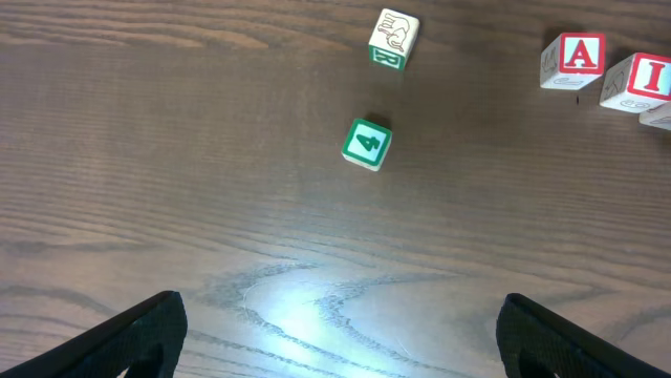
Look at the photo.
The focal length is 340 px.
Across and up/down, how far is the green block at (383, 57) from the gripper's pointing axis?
It's 3.6 cm to the right and 4.7 cm up in the gripper's frame.

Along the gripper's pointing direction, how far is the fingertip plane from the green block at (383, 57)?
21.8 cm along the approach axis.

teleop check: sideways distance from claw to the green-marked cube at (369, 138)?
Best guess: 2.3 cm to the right.

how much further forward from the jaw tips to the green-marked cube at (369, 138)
About 17.2 cm.

